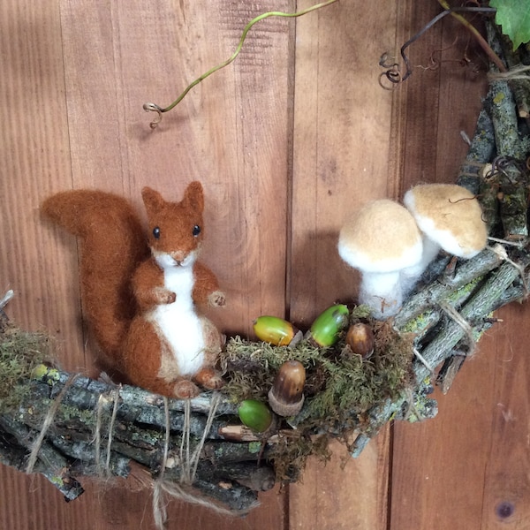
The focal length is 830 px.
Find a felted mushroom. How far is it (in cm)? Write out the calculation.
Position in the image: (382, 253)
Endpoints: (379, 200), (385, 317)
Size in pixels = √((385 − 379)² + (317 − 200)²) = 117 px
True size ≈ 6.0 cm
Depth = focal length × true size ÷ size in pixels = 830 × 6.0 ÷ 117 = 42.6 cm
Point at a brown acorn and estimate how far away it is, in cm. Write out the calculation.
Position in the image: (288, 389)
Endpoints: (282, 415), (295, 360)
Size in pixels = √((295 − 282)² + (415 − 360)²) = 57 px
True size ≈ 2.9 cm
Depth = focal length × true size ÷ size in pixels = 830 × 2.9 ÷ 57 = 42.2 cm
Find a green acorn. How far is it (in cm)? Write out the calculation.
Position in the image: (274, 330)
Endpoints: (253, 324), (293, 336)
Size in pixels = √((293 − 253)² + (336 − 324)²) = 42 px
True size ≈ 2.3 cm
Depth = focal length × true size ÷ size in pixels = 830 × 2.3 ÷ 42 = 45.5 cm
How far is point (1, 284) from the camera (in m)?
0.470
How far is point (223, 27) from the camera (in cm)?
45.1
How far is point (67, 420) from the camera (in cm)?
43.4
